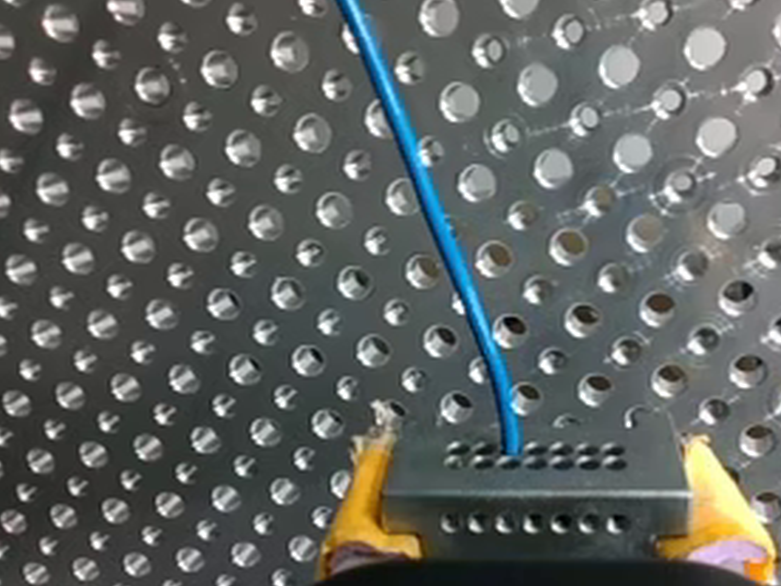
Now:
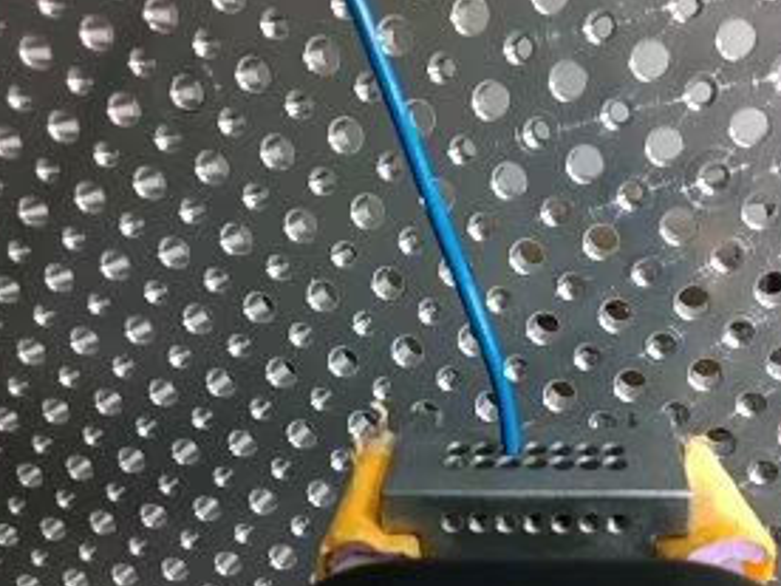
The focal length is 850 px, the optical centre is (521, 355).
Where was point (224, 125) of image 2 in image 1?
[190, 120]
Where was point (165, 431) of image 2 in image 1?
[128, 426]
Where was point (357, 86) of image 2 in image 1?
[325, 83]
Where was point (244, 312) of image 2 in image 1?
[209, 309]
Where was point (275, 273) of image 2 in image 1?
[240, 270]
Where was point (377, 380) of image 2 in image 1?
[342, 380]
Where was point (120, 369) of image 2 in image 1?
[82, 363]
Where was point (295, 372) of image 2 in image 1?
[260, 369]
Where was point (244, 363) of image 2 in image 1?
[208, 360]
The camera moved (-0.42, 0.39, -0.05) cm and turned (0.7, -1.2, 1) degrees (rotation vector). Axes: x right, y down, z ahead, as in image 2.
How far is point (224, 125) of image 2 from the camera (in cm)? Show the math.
Same point in image 1: (190, 120)
Lens distortion: small
Corrected for the turn = (190, 120) rotated by (-0.7, 1.2, -1) degrees = (207, 139)
Shift in x = 207 - 224 = -17 px
Pixels from centre = 207 - 521 = -314 px
Depth = (focal length * move right - pixels from centre * move ahead) / shift = (850 * (-0.42) - (-314) * (-0.05)) / (-17) = (-357 - 15.7) / (-17) = -372.7 / (-17) = 21.9 cm
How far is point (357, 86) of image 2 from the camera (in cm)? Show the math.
Same point in image 1: (325, 83)
Lens distortion: small
Corrected for the turn = (325, 83) rotated by (-0.7, 1.2, -1) degrees = (340, 99)
Shift in x = 340 - 357 = -17 px
Pixels from centre = 340 - 521 = -181 px
Depth = (focal length * move right - pixels from centre * move ahead) / shift = (850 * (-0.42) - (-181) * (-0.05)) / (-17) = (-357 - 9.05) / (-17) = -366.05 / (-17) = 21.5 cm
